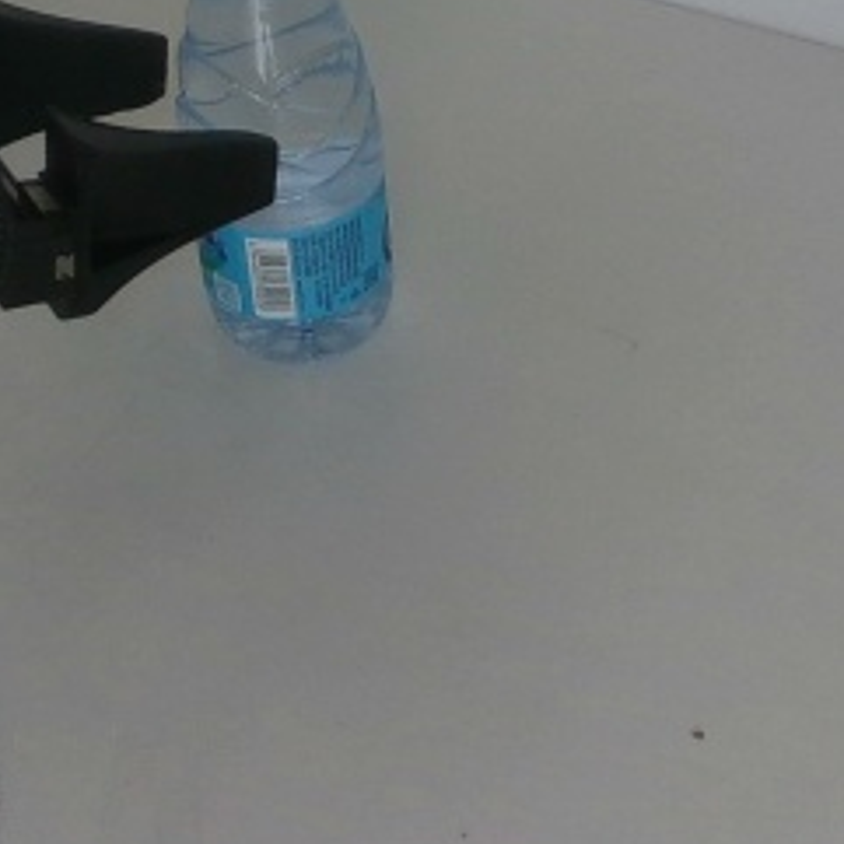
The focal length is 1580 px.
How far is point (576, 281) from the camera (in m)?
0.574
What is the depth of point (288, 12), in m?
0.468
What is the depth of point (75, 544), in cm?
49.0
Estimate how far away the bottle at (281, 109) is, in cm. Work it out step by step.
Actual size ≈ 6.0 cm
Opposite edges: (183, 125), (373, 96)
Size in pixels = √((373 − 183)² + (125 − 96)²) = 192 px
Distance = focal length × actual size / size in pixels = 1580 × 6.0 / 192 = 49.4 cm
